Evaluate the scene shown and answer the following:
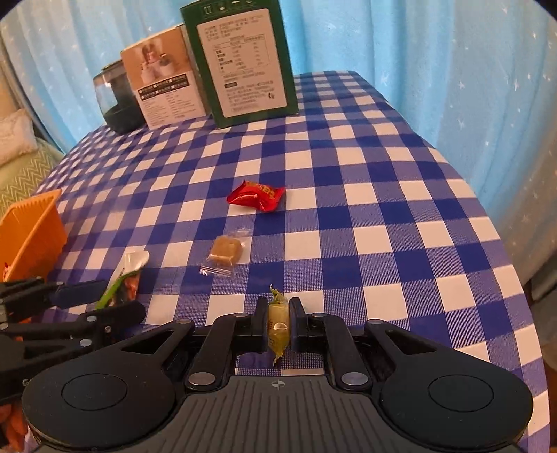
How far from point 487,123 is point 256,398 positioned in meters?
0.753

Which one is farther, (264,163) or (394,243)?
(264,163)

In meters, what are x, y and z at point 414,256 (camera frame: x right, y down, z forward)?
(0.103, 0.011, 0.178)

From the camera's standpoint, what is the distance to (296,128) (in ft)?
1.042

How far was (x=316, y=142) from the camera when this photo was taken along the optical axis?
0.285 meters

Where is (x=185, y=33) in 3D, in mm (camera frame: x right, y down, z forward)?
(-151, -338, 304)

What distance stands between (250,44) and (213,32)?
5.3cm

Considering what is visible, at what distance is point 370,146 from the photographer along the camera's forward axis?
26.6 cm

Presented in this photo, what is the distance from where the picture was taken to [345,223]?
0.687ft

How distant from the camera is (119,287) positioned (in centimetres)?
17.8

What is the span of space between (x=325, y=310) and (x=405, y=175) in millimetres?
161

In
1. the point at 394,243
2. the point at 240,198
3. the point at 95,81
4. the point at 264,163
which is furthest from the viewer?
the point at 95,81

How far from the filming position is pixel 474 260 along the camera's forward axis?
163mm

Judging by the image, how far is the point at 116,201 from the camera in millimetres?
293

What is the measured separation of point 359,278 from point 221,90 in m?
0.306

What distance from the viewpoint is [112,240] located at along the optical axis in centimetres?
24.9

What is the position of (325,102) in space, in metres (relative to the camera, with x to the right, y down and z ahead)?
(0.075, -0.219, 0.367)

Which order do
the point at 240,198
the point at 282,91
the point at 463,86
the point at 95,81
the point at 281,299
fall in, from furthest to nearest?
1. the point at 463,86
2. the point at 95,81
3. the point at 282,91
4. the point at 240,198
5. the point at 281,299

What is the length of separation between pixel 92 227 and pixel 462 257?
1.315 feet

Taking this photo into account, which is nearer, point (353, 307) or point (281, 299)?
point (281, 299)

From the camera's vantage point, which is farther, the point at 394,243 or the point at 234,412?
the point at 394,243

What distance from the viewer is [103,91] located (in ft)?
1.351

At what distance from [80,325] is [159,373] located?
3.93 inches
